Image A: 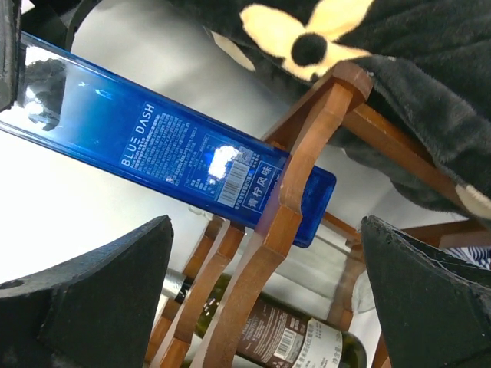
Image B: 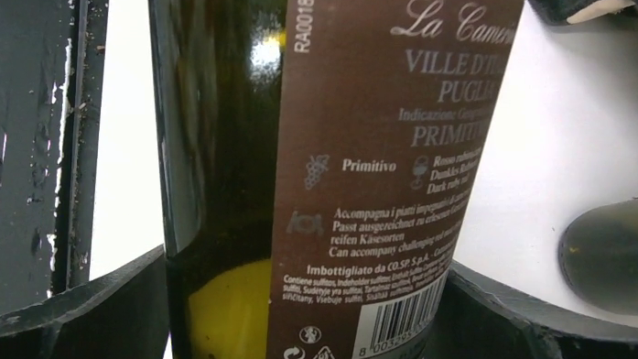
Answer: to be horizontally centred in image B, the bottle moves left.
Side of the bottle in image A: left.
